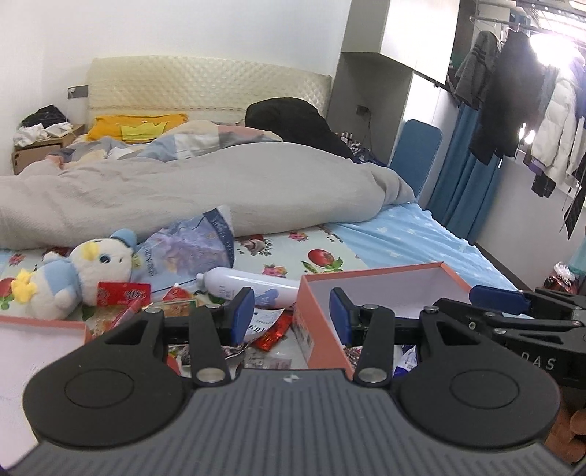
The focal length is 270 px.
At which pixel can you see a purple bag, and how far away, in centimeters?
(190, 245), 49.3 centimeters

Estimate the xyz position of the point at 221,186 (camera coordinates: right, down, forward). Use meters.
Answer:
(-0.193, -0.118, 0.729)

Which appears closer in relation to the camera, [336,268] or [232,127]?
[336,268]

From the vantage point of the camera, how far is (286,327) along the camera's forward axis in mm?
459

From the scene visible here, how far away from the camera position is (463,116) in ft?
6.46

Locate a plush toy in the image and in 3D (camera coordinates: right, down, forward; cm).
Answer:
[73, 275], at (-36.5, 7.6, 34.5)

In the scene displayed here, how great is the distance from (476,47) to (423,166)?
36.77 inches

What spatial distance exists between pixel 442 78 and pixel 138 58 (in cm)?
227.5

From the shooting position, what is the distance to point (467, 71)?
1.17 m

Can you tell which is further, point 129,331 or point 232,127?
point 232,127

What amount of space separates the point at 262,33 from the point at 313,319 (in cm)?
201.4

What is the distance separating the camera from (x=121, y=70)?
1333 mm

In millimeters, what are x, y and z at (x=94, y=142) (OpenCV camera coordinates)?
(-872, -385, 932)

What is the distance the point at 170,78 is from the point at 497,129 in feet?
6.69

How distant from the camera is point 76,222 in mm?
475

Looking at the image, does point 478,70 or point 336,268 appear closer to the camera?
point 336,268

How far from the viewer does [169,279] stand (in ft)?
1.57

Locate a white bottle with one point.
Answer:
(245, 284)

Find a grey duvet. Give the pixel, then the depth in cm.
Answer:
[220,183], 74.7 cm

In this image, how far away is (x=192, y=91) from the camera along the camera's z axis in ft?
5.28

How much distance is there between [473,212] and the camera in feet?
6.76
